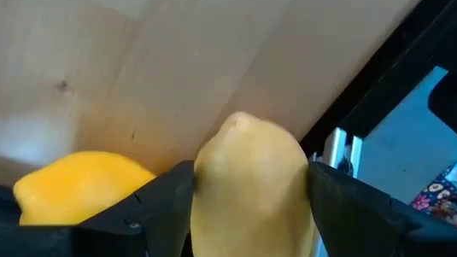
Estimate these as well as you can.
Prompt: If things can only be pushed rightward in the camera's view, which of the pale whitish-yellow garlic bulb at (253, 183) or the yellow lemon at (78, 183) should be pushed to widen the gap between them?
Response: The pale whitish-yellow garlic bulb.

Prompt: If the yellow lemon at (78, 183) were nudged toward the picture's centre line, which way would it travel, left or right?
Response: Right.

